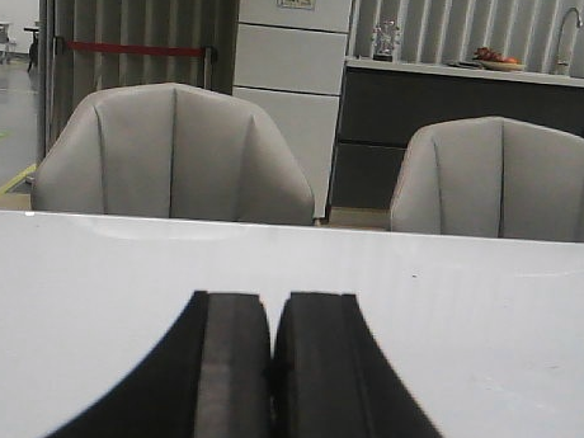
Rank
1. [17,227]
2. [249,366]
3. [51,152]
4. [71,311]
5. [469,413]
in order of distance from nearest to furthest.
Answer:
1. [249,366]
2. [469,413]
3. [71,311]
4. [17,227]
5. [51,152]

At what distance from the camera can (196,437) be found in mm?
77

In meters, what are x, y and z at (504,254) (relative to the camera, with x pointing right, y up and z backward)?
(0.307, -0.051, -0.916)

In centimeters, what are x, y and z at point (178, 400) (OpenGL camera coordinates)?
(-1.5, -2.3, -8.0)

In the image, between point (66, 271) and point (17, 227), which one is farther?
point (17, 227)

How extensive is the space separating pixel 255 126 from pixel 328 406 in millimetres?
1098

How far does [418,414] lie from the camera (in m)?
0.081

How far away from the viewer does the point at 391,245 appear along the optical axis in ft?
2.969

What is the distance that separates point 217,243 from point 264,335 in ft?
2.454

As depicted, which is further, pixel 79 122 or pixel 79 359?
pixel 79 122

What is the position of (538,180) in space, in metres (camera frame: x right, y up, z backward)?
(0.444, 0.069, -1.141)

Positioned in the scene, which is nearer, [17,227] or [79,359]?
[79,359]

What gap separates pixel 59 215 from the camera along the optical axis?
2.928 feet

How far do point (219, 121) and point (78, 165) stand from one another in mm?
267

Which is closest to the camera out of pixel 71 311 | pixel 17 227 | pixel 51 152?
pixel 71 311

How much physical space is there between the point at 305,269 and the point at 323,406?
2.279ft

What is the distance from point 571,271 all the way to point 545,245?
0.109m

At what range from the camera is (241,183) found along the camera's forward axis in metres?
1.145

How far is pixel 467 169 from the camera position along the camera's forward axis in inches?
44.79

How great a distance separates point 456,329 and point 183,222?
17.18 inches

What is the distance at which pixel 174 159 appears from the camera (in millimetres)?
1150

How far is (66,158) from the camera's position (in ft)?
3.390

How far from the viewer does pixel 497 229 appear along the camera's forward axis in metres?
1.154
